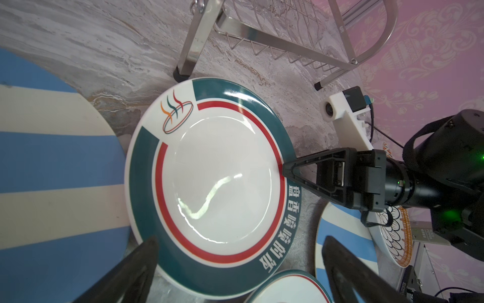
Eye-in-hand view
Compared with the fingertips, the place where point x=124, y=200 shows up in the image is higher.
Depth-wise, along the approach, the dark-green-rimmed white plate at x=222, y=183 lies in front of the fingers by 9 centimetres.
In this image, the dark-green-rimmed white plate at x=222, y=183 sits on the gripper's left.
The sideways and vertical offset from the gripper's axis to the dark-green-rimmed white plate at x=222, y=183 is 2 centimetres to the left and 3 centimetres down.
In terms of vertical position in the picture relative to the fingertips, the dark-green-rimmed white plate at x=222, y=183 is further up.
